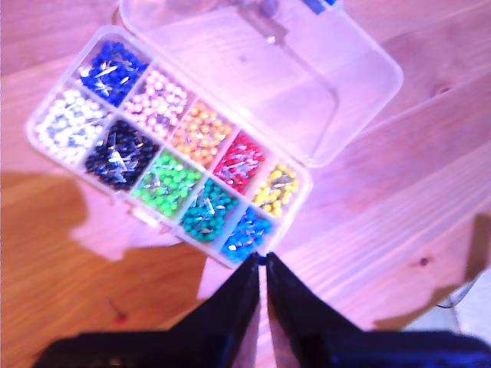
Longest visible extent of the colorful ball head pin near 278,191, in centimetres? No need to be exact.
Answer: 3
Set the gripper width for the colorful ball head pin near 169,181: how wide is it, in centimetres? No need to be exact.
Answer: 2
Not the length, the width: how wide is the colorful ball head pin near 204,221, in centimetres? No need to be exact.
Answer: 2
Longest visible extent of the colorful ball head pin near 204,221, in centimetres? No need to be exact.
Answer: 3
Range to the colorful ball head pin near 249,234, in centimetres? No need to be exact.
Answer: 19
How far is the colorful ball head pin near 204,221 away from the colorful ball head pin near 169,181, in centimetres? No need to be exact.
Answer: 3
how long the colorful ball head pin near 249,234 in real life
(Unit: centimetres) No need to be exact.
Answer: 3
